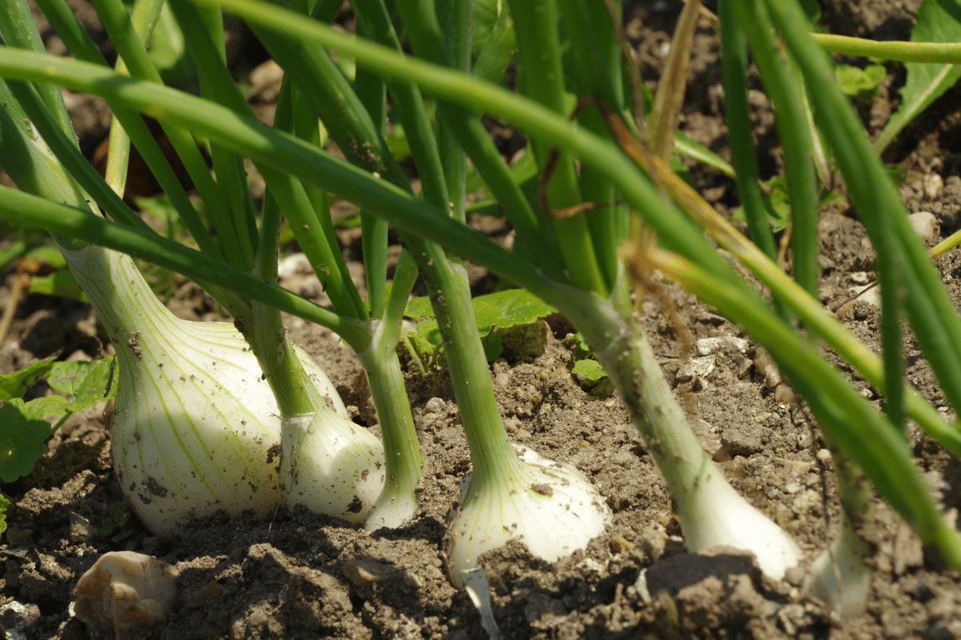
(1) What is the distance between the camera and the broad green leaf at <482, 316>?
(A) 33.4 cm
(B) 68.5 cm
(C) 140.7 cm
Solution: A
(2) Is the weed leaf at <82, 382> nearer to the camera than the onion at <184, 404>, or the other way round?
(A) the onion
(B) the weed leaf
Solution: A
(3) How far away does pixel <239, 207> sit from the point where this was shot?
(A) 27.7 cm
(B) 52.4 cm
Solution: A
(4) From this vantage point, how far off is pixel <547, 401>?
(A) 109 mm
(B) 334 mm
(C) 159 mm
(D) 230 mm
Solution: B
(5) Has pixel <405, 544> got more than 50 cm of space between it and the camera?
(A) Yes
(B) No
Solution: B
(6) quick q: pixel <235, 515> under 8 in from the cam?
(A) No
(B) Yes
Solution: A
